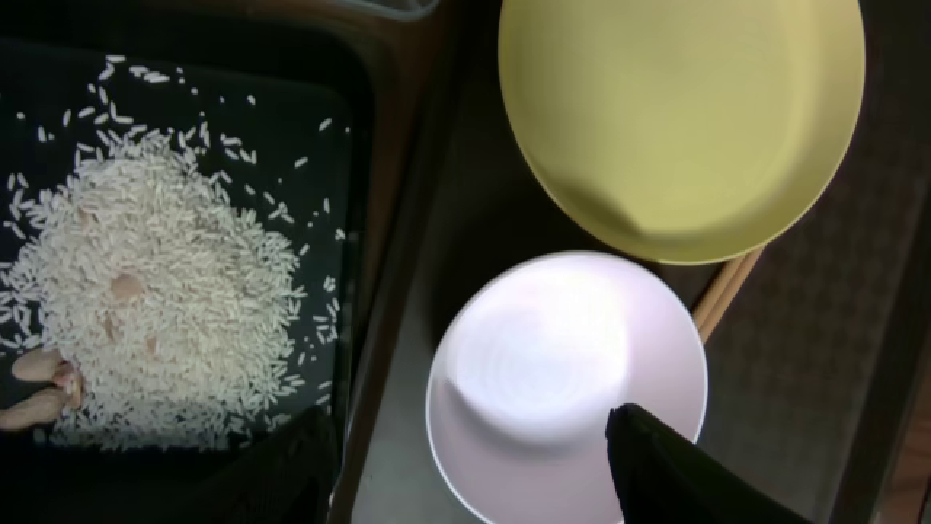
If the hand keeps moving straight where it points, how far until the fingertips are level with the chopstick located at (729,281) (centimetres)? Answer in a sentence. Along the tool axis, the chopstick located at (729,281) sits beyond the tool tip by 15.1 cm.
How far do I shift left or right to line up with the plate located at (684,99) (centimetres)? Answer in a sentence. To be in line with the plate located at (684,99), the fingertips should slide 10.9 cm right.
side-to-side offset of the chopstick located at (729,281) from fingertips
Report lengths in centimetres. Answer in a sentence. The lateral offset of the chopstick located at (729,281) from the gripper fingertips is 14.0 cm right.
Looking down the gripper's axis, how far ahead of the tips is the plate located at (684,99) (centimetres)? Answer in a sentence. Projected onto the approach axis, the distance from the fingertips to the plate located at (684,99) comes to 17.9 cm.
